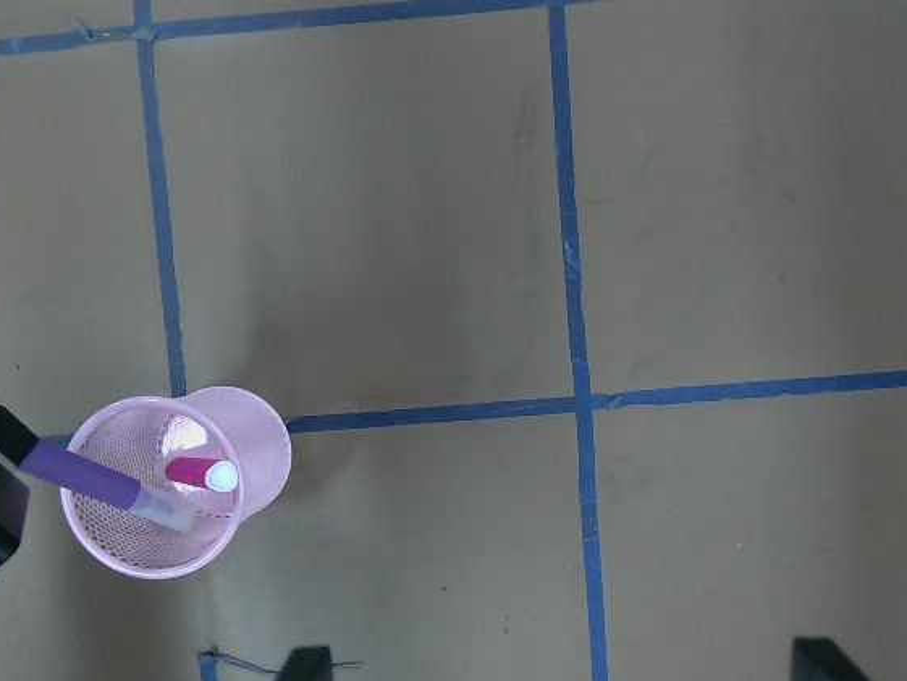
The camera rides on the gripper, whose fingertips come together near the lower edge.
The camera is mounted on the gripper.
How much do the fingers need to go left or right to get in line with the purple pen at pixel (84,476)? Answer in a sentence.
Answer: The side offset from the fingertips to the purple pen at pixel (84,476) works out to 19.7 cm to the left.
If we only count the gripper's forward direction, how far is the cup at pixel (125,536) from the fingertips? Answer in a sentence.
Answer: The approach-axis offset between the TCP and the cup at pixel (125,536) is 22.5 cm.
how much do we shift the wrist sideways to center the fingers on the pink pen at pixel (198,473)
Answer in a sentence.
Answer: Centering the tool tip on the pink pen at pixel (198,473) calls for a sideways translation of 16.5 cm to the left.
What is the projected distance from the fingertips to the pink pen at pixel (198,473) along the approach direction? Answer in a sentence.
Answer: The fingertips would draw level with the pink pen at pixel (198,473) after a forward move of 21.8 cm.
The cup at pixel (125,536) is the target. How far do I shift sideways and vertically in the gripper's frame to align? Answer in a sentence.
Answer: To line the gripper up with the cup at pixel (125,536) in its own frame, it should move 20.7 cm to the left and 4.4 cm down.
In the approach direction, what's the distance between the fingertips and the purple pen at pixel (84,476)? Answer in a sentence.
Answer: The approach-axis offset between the TCP and the purple pen at pixel (84,476) is 17.4 cm.
